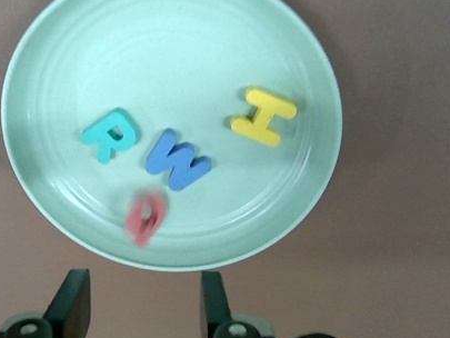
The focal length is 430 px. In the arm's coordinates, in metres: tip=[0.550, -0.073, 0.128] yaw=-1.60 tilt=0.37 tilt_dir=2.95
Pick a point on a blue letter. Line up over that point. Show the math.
Blue letter: at (177, 160)
Where the gripper would land: (166, 155)
Offset right in the image ≈ 0.006 m
Offset up in the image ≈ -0.004 m
Image right, in the arm's axes = (cos(yaw), sin(yaw)) = (cos(-1.60), sin(-1.60)) = (-0.029, -1.000)
Image up, in the arm's axes = (-sin(yaw), cos(yaw)) = (1.000, -0.029)
Move = offset right × image right + offset up × image up = 0.006 × (-0.029, -1.000) + (-0.004) × (1.000, -0.029) = (-0.004, -0.006) m
Goal = tip + move = (0.550, -0.073) + (-0.004, -0.006) = (0.546, -0.079) m
Length of the move = √((-0.004)² + (-0.006)²) = 0.007 m
Lined up before the move (within 0.02 m)? 0.007 < 0.02, so yes
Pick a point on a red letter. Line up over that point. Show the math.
Red letter: at (147, 218)
Where the gripper would land: (166, 155)
Offset right in the image ≈ -0.016 m
Offset up in the image ≈ -0.049 m
Image right, in the arm's axes = (cos(yaw), sin(yaw)) = (cos(-1.60), sin(-1.60)) = (-0.029, -1.000)
Image up, in the arm's axes = (-sin(yaw), cos(yaw)) = (1.000, -0.029)
Move = offset right × image right + offset up × image up = -0.016 × (-0.029, -1.000) + (-0.049) × (1.000, -0.029) = (-0.049, 0.017) m
Goal = tip + move = (0.550, -0.073) + (-0.049, 0.017) = (0.501, -0.056) m
Length of the move = √((-0.049)² + 0.017²) = 0.052 m
Lined up before the move (within 0.02 m)? 0.052 ≥ 0.02, so no
